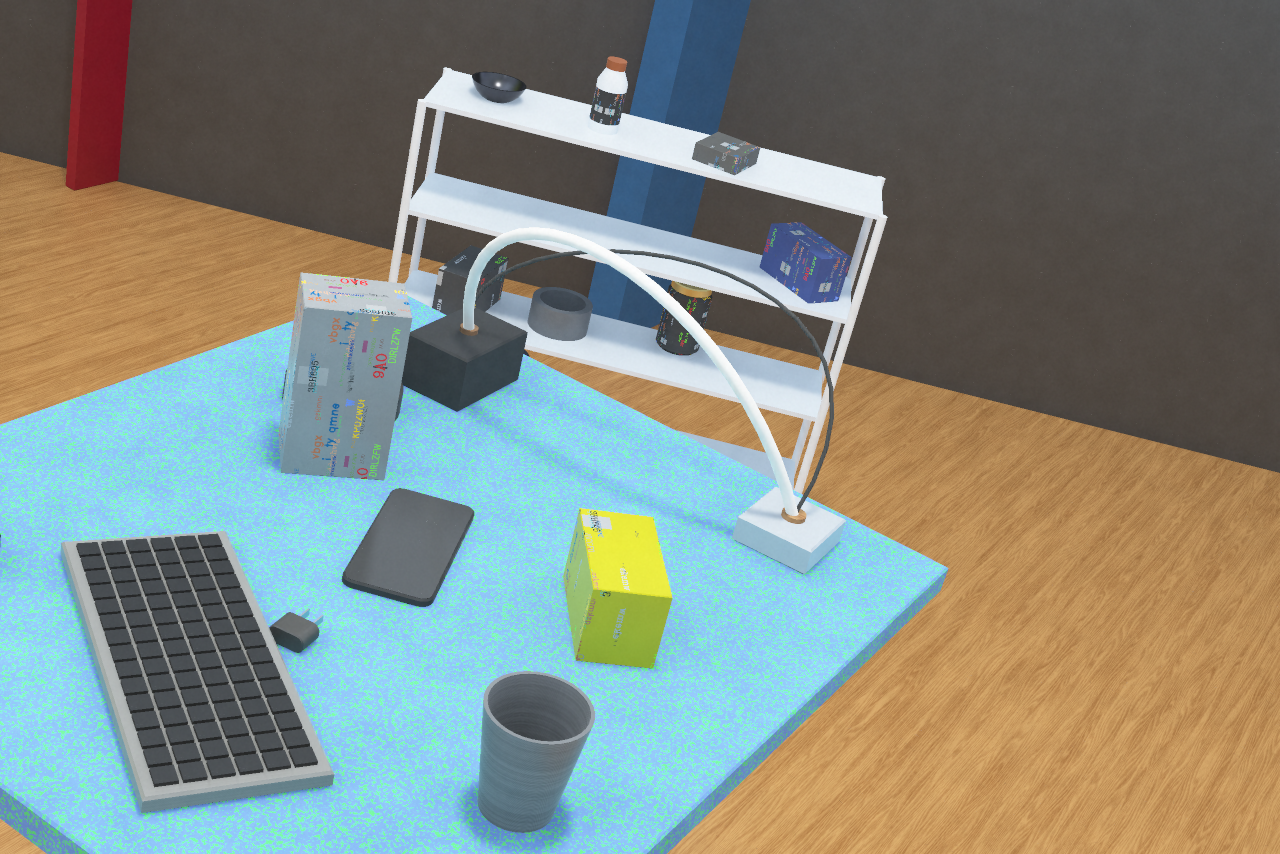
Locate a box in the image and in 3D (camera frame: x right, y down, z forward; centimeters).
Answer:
[343, 376], at (-25.8, -4.4, 147.2)

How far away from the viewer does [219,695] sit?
120.3 cm

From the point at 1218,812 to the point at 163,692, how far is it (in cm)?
221.9

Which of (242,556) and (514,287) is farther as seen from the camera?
(514,287)

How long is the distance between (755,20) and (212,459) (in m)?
2.61

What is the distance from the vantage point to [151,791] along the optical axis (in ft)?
3.64

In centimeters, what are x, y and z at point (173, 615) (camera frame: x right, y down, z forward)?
(-35.0, 14.1, 127.0)

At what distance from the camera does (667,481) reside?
1647mm

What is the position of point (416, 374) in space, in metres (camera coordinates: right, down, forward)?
(-0.222, -0.052, 1.684)

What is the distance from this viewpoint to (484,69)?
3965 millimetres

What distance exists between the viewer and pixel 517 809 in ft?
3.80

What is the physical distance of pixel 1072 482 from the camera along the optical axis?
12.792 feet

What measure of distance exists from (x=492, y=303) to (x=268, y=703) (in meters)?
1.61

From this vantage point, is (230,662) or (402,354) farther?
(402,354)

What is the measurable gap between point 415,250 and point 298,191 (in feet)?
4.75

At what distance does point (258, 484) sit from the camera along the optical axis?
148.4 centimetres

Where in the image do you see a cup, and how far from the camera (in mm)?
(524,764), 1132 mm

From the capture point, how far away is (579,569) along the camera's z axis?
1392 millimetres

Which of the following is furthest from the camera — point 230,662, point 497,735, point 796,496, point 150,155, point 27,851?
point 150,155
